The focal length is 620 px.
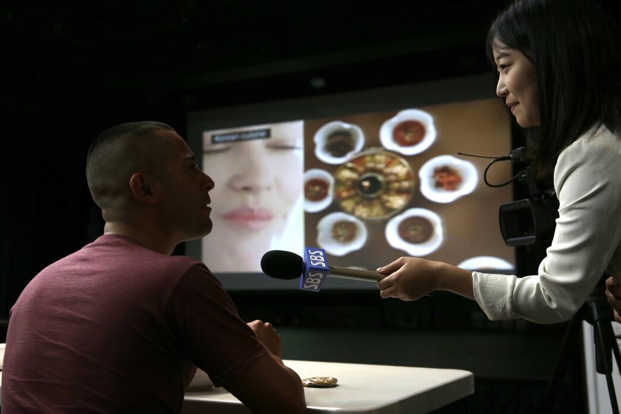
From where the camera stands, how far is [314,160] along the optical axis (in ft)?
15.2

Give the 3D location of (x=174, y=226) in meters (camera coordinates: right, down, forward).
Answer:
(-0.27, 0.04, 1.24)

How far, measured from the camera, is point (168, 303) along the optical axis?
969mm

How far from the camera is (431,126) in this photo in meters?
4.34

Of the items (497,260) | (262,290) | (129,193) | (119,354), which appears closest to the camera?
(119,354)

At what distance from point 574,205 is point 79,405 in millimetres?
839

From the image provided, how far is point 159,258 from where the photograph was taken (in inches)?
40.6

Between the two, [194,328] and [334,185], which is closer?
[194,328]

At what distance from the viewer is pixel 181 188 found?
49.1 inches

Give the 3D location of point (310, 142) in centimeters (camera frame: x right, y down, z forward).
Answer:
(0, -49, 466)

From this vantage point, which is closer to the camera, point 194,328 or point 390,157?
point 194,328

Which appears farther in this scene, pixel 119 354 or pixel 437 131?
pixel 437 131

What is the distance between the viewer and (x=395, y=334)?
4.46 m

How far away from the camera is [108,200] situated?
120cm

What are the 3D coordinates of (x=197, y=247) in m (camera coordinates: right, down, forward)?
(-0.90, 0.32, 4.98)

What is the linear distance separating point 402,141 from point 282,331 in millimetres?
1729

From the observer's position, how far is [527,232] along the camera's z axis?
5.13 ft

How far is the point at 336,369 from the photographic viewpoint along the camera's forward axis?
153cm

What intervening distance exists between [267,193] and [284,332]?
1.09 meters

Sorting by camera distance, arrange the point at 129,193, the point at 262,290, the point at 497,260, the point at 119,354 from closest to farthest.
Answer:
1. the point at 119,354
2. the point at 129,193
3. the point at 497,260
4. the point at 262,290

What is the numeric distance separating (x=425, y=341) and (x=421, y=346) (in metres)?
0.04

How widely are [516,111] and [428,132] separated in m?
3.12

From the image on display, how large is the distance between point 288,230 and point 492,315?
3539 mm
